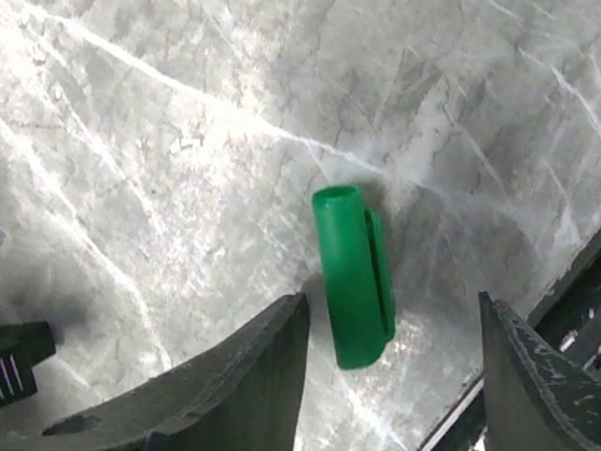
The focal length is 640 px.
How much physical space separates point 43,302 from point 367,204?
8.1cm

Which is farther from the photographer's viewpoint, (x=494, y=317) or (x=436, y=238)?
(x=436, y=238)

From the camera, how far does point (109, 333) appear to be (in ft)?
0.54

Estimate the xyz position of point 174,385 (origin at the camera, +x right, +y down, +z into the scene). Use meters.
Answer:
(-0.018, 0.023, 0.097)

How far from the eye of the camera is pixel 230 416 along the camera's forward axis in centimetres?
9.4

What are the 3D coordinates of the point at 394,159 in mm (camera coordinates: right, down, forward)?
(21, -14, 140)

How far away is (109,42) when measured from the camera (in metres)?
0.14

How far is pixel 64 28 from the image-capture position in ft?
0.46

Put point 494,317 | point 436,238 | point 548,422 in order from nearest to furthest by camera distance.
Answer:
point 548,422 < point 494,317 < point 436,238

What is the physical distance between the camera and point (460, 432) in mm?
162

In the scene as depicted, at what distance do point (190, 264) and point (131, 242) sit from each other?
0.01m

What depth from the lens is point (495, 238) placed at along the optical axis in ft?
0.47

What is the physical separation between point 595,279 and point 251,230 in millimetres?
82

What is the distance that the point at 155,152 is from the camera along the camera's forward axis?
14.7 centimetres

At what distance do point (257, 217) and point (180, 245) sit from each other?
0.063ft

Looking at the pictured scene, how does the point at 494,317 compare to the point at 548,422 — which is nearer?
the point at 548,422

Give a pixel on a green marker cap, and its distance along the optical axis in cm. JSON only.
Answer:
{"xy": [352, 277], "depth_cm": 14.2}

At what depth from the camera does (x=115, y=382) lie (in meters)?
0.17
